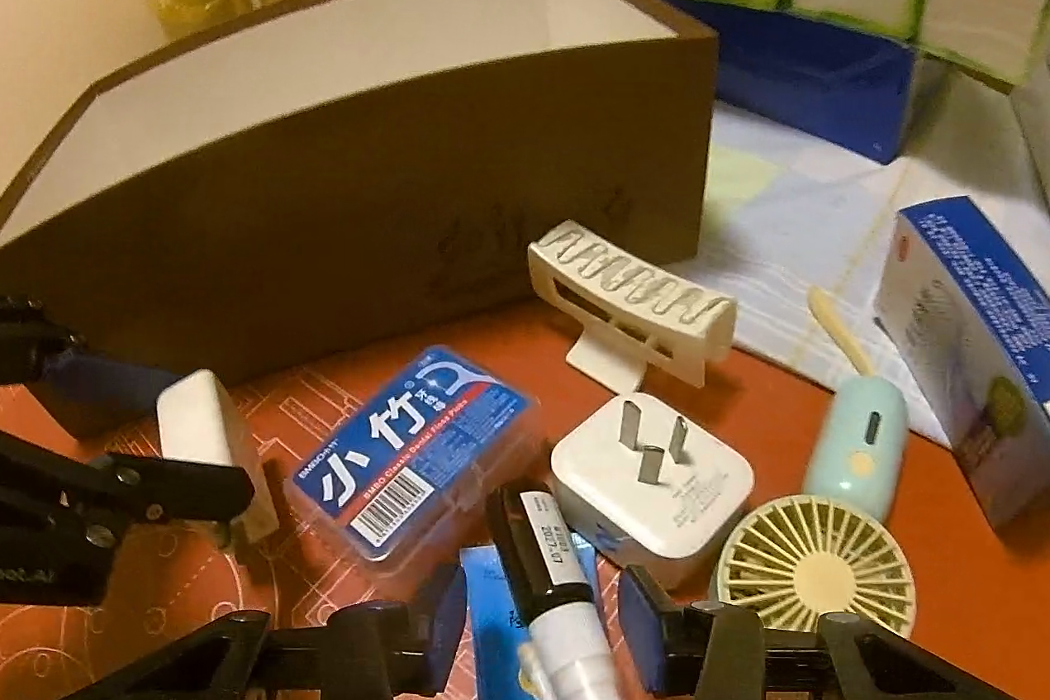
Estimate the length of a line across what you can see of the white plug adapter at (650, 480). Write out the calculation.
Actual size ≈ 5.1 cm
Edges: (603, 553), (690, 420)
Apparent size = √((690 − 603)² + (553 − 420)²) = 159 px
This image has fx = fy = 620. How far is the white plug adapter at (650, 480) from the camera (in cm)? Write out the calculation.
Distance from the camera = focal length × actual size / apparent size = 620 × 5.1 / 159 = 19.9 cm
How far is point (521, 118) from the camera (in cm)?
20.7
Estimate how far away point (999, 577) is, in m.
0.18
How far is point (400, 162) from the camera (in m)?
0.21
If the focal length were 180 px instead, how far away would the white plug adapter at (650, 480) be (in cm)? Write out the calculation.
Distance from the camera = focal length × actual size / apparent size = 180 × 5.1 / 159 = 5.8 cm
